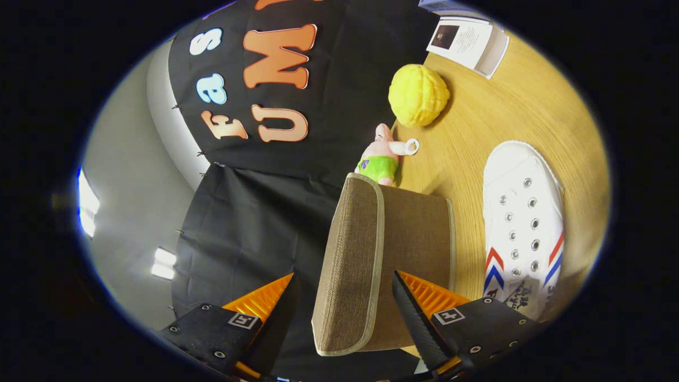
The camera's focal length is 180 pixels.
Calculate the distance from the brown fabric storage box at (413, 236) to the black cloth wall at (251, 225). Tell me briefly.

It's about 101.2 cm.

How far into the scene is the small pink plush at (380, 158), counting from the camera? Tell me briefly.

Estimated at 46.1 cm.

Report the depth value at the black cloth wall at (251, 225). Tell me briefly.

Maybe 98.7 cm.

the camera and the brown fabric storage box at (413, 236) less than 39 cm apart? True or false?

true

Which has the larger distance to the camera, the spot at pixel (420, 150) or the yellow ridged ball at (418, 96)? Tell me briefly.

I'd go with the spot at pixel (420, 150).

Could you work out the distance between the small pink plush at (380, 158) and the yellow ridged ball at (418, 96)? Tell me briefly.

Close to 22.4 cm.

